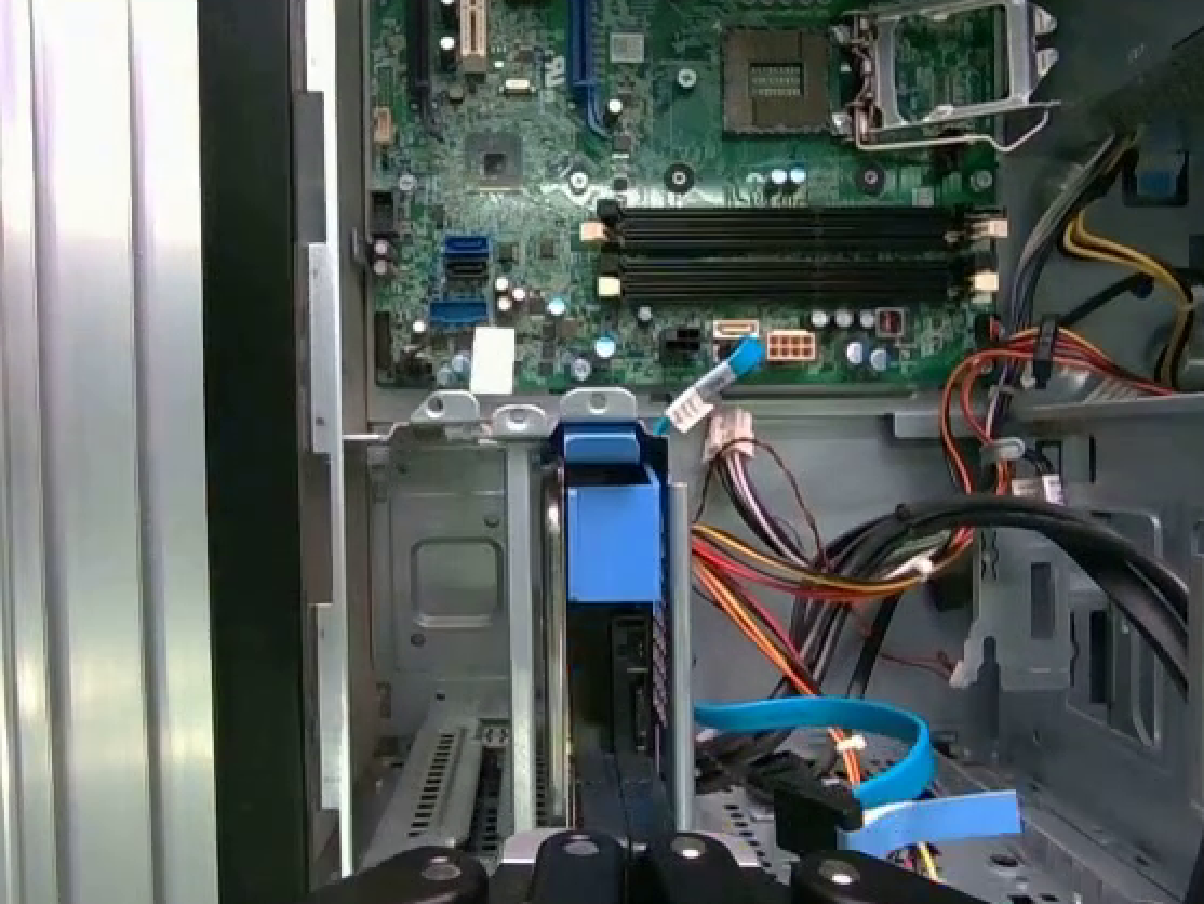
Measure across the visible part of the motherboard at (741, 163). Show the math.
True span ≈ 24.2 cm
Opposite edges: (372, 163), (995, 163)
Apparent span = 995 − 372 = 623 px
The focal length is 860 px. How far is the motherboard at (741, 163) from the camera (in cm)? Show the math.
Distance = focal length × true span ÷ apparent span = 860 × 24.2 ÷ 623 = 33.4 cm
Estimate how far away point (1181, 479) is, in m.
0.240
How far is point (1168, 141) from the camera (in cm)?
33.1
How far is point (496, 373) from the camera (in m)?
0.271
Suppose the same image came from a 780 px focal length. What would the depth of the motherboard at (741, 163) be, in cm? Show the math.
Distance = focal length × true span ÷ apparent span = 780 × 24.2 ÷ 623 = 30.3 cm
